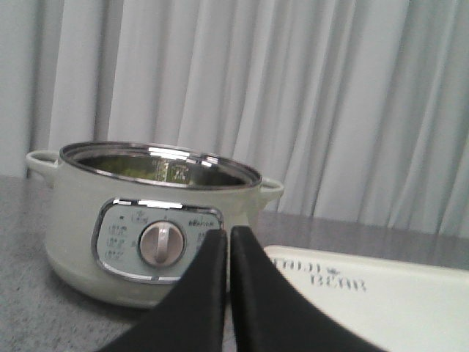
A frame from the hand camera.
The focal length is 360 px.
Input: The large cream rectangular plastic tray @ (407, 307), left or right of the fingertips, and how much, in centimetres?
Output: 23.4 cm right to line up with the large cream rectangular plastic tray @ (407, 307).
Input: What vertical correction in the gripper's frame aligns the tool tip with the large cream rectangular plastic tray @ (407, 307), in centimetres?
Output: For the arm to point straight at the large cream rectangular plastic tray @ (407, 307), its up/down shift in the tool frame is 27.2 cm down.
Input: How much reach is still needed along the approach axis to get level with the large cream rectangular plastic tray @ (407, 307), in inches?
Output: 10.1 in ahead.
